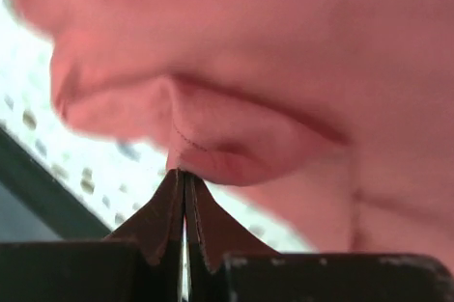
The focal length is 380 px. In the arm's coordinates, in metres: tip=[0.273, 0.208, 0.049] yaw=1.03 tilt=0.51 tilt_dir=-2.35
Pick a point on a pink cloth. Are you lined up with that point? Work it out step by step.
Pink cloth: at (293, 40)
Spot straight below the gripper: (227, 117)
Gap right in the picture ≈ 0.022 m
Gap up in the picture ≈ 0.048 m
Picture right, in the arm's axes = (cos(yaw), sin(yaw)) = (cos(1.03), sin(1.03)) = (0.515, 0.857)
Picture up, in the arm's axes = (-sin(yaw), cos(yaw)) = (-0.857, 0.515)
Move = gap right × picture right + gap up × picture up = 0.022 × (0.515, 0.857) + 0.048 × (-0.857, 0.515) = (-0.030, 0.044) m
Goal = tip + move = (0.273, 0.208) + (-0.030, 0.044) = (0.243, 0.252) m
Distance to move = √((-0.030)² + 0.044²) = 0.053 m
Lined up (within 0.02 m)? 0.053 ≥ 0.02, so no
